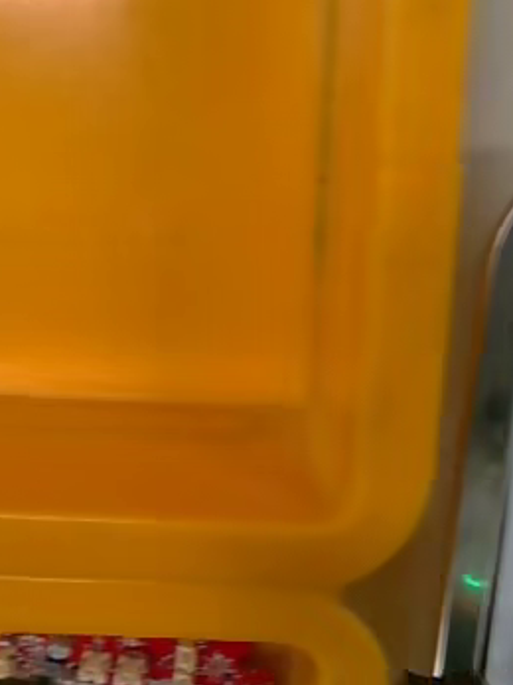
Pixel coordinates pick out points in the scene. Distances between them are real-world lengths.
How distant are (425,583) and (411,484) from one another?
9.2 centimetres

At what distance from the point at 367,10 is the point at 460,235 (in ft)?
0.247

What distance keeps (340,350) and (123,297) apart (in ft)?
0.219

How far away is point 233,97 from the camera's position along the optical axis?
21.0cm

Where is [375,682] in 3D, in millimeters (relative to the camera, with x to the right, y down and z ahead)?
(27, 78, 179)

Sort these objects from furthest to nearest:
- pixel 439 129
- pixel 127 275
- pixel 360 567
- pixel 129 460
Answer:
pixel 127 275
pixel 129 460
pixel 360 567
pixel 439 129

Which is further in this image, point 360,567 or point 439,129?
point 360,567

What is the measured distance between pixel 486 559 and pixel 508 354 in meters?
0.058

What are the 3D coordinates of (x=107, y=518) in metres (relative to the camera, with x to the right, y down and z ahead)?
(-0.033, 0.038, 0.169)

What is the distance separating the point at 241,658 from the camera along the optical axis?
0.785 feet

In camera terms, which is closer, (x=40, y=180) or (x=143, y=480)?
(x=143, y=480)

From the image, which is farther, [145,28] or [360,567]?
[145,28]

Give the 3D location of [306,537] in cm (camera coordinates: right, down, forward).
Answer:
(1.1, 4.3, 17.0)

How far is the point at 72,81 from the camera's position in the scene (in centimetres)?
20.8

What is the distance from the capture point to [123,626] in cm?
17.6

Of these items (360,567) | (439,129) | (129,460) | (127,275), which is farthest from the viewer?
(127,275)

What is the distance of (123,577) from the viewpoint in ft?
0.567

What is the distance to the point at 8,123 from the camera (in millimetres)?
210

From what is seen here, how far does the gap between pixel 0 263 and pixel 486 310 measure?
0.439 ft

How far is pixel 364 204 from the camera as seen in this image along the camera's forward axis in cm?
15.9

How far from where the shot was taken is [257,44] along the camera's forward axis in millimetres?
206

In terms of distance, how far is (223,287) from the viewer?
22.2 centimetres

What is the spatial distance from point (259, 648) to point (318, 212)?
13.4 cm
